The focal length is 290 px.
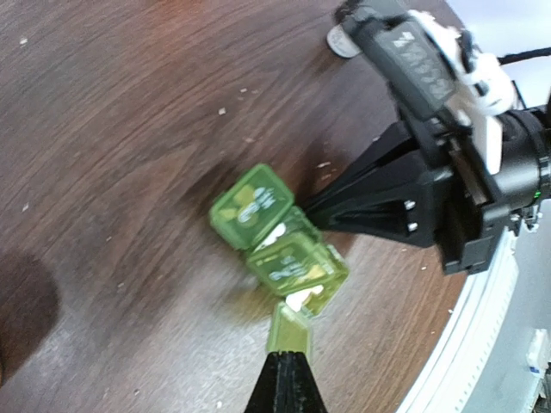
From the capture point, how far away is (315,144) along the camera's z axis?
7.66 inches

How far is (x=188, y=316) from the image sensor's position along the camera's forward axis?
15.0cm

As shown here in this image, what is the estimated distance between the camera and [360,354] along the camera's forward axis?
196 mm

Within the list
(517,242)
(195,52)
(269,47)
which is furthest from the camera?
(517,242)

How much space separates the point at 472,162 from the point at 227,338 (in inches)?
6.37

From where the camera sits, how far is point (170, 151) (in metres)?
0.15

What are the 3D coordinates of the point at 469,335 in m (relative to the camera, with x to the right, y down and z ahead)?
(0.208, 0.134, 0.259)

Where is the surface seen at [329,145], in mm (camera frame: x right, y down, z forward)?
(33, -49, 199)

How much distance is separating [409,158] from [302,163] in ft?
0.25

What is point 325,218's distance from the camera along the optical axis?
16.7 centimetres

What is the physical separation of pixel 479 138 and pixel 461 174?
0.02m

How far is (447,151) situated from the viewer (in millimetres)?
127

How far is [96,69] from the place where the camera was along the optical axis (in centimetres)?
13.6

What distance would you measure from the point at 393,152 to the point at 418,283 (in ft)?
0.45

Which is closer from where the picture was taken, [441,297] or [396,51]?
[396,51]

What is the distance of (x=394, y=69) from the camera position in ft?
0.28

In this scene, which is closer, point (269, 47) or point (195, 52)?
point (195, 52)

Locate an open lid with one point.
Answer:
[289,329]
